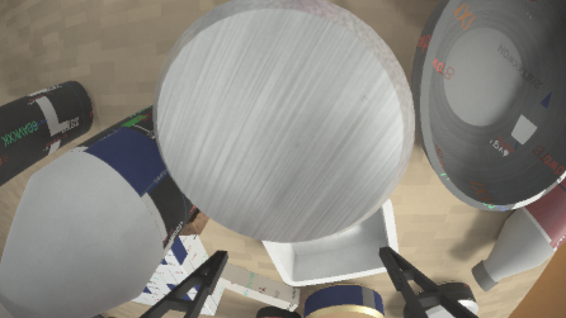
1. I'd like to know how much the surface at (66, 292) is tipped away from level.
62 degrees
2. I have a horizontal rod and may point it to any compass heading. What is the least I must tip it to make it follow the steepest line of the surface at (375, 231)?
0 degrees
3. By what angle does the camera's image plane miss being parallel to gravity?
62 degrees
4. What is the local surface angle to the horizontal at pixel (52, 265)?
62 degrees
